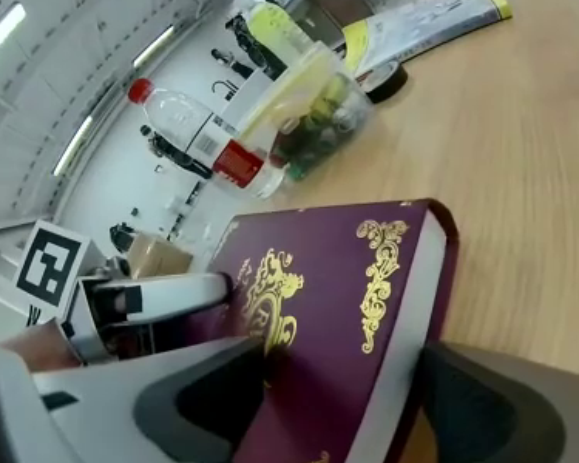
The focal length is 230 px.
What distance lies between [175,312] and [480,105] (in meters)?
0.268

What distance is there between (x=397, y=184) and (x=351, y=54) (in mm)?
332

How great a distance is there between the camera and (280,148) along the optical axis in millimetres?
256

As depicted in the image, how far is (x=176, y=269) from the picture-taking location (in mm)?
2523

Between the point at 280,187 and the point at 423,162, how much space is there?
0.209 m

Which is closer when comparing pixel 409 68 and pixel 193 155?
pixel 409 68

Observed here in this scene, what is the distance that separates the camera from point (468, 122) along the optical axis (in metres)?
0.122

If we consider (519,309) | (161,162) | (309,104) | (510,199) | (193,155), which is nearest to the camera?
(519,309)

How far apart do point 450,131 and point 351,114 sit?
0.111 m

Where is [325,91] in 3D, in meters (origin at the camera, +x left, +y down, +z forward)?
(-0.030, -0.136, 0.205)

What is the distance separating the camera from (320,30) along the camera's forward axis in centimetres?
163.6

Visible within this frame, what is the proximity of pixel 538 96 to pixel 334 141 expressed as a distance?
7.44 inches

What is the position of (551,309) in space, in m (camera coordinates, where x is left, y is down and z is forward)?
(-0.097, 0.031, 0.051)

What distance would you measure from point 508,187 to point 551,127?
0.049 m

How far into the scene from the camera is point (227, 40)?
4920mm

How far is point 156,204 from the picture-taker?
200.08 inches

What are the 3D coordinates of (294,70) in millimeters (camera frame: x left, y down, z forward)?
(2, -156, 202)

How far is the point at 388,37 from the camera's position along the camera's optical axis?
26.7 centimetres

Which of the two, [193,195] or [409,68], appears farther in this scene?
[193,195]

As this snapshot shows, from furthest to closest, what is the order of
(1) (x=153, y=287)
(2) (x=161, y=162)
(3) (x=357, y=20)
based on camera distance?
1. (2) (x=161, y=162)
2. (3) (x=357, y=20)
3. (1) (x=153, y=287)

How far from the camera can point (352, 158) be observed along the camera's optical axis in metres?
0.217

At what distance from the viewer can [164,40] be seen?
412.7 cm
